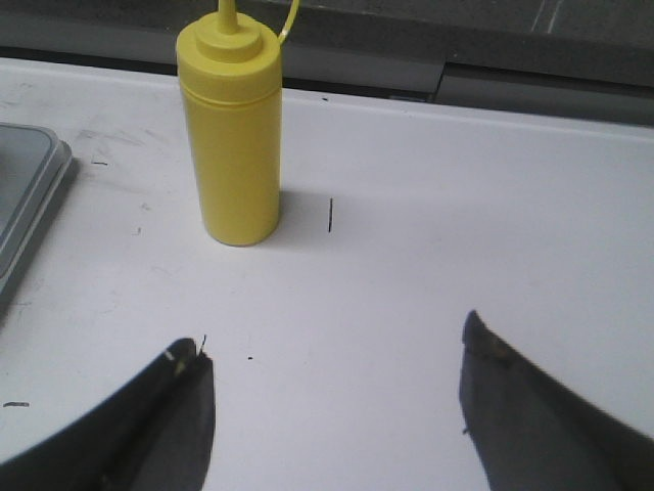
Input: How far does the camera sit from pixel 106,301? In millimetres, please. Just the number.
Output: 365
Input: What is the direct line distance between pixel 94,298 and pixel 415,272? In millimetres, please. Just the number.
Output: 243
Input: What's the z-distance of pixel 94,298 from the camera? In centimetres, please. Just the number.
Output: 36.6
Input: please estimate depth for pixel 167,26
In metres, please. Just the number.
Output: 0.475
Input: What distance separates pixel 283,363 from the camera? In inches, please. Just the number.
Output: 13.7
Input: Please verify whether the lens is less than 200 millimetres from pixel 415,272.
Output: No
